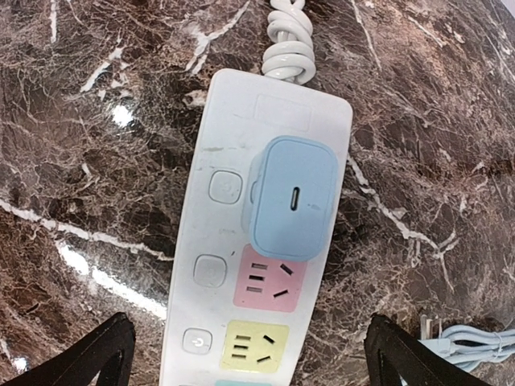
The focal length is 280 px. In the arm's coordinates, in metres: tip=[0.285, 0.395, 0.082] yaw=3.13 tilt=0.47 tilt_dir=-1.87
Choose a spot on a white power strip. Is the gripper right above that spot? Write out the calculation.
White power strip: pixel (240, 303)
Where the gripper would land: (240, 297)
Error right in the picture ≈ 0.000 m
Error up in the picture ≈ -0.004 m
Picture right, in the arm's axes = (cos(yaw), sin(yaw)) = (cos(3.13), sin(3.13)) = (-1.000, 0.012)
Picture up, in the arm's axes = (-sin(yaw), cos(yaw)) = (-0.012, -1.000)
Move = error right × picture right + error up × picture up = 0.000 × (-1.000, 0.012) + (-0.004) × (-0.012, -1.000) = (0.000, 0.004) m
Goal = tip + move = (0.285, 0.395) + (0.000, 0.004) = (0.285, 0.399) m
Distance to move = √(0.000² + 0.004²) = 0.004 m
Lined up (within 0.02 m)? 0.004 < 0.02, so yes
